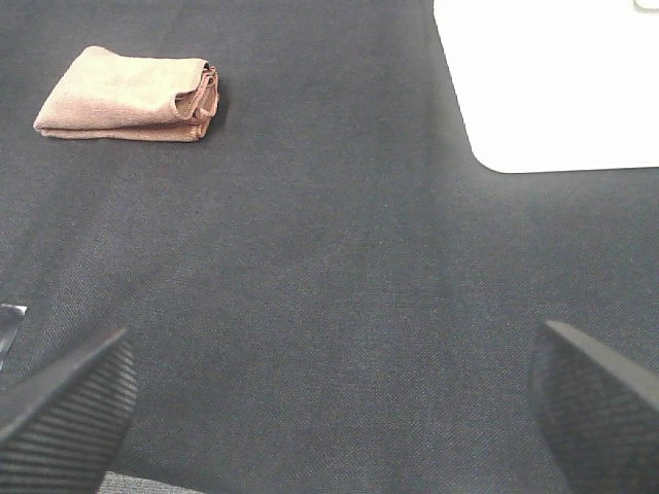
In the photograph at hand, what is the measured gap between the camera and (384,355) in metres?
0.364

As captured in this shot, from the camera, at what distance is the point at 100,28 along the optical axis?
66.3 centimetres

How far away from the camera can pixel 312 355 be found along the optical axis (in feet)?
1.205

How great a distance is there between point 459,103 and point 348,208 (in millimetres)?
173

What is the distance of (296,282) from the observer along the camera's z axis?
1.336ft

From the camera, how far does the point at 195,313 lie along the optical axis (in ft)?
1.292

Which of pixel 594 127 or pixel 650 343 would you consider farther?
pixel 594 127

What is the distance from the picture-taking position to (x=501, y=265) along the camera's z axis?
40.5 centimetres

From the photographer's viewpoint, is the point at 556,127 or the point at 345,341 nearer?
the point at 345,341

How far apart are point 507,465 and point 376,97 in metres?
0.373

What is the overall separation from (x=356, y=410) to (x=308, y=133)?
0.925ft

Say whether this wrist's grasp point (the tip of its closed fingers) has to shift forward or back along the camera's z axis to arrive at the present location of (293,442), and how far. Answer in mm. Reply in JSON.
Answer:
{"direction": "forward", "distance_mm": 211}

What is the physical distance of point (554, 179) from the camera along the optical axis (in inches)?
18.00

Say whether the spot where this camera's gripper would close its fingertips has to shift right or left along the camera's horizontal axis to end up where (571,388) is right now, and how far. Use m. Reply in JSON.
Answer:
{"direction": "right", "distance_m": 0.048}

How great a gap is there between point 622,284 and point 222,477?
0.312 meters

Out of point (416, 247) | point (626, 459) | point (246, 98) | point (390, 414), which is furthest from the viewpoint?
point (246, 98)

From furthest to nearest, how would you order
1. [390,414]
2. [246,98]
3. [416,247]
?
[246,98], [416,247], [390,414]

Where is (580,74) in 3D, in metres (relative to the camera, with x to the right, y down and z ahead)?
(0.225, -0.139, 0.467)

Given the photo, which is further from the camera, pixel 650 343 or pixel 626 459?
pixel 650 343

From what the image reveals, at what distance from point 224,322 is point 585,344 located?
0.315m

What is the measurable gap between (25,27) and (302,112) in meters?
0.413

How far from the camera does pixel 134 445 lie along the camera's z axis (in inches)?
13.16

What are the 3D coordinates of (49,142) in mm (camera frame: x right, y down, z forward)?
(-283, -88, 526)

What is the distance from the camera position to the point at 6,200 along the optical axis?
479 mm

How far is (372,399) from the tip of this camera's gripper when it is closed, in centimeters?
24.1

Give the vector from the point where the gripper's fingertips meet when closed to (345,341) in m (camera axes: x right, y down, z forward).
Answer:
(0.011, 0.050, 0.252)

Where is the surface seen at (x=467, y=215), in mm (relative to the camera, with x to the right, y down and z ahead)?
(117, -12, 439)
